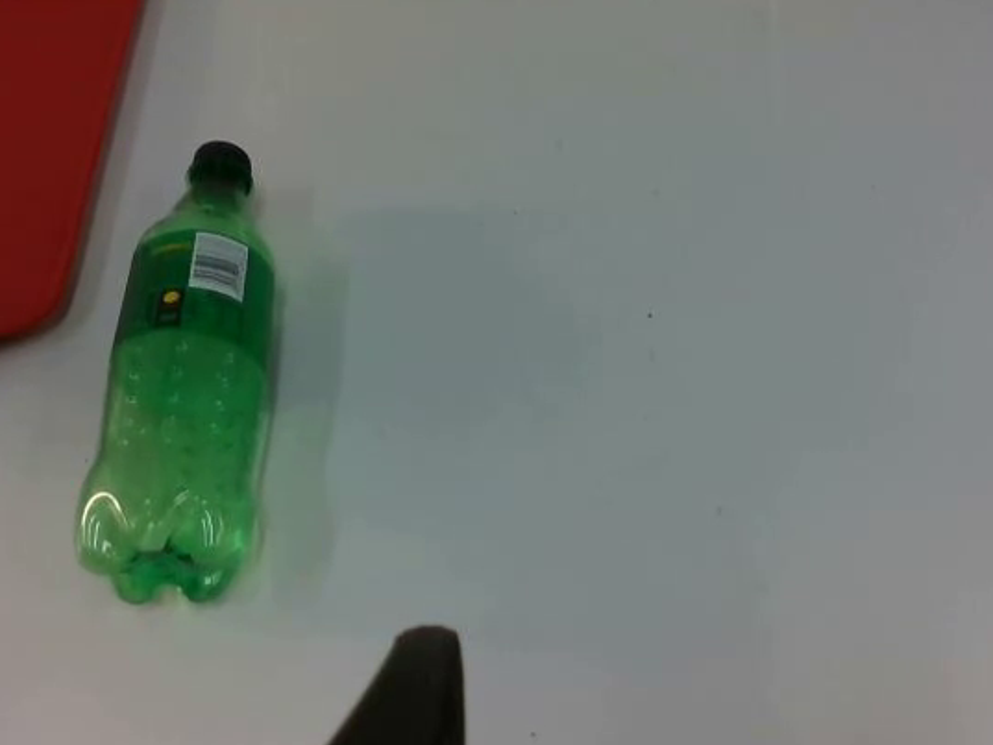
[request] Ignoring horizontal offset, is the bottle down or up from the red tray @ 30,6 in the frame?
[reply] down
[request] Does the bottle measure wider than 0.03 m? True or false?
[reply] True
[request] camera-relative depth of the red tray @ 30,6 versus the bottle: closer or farther?
[reply] farther
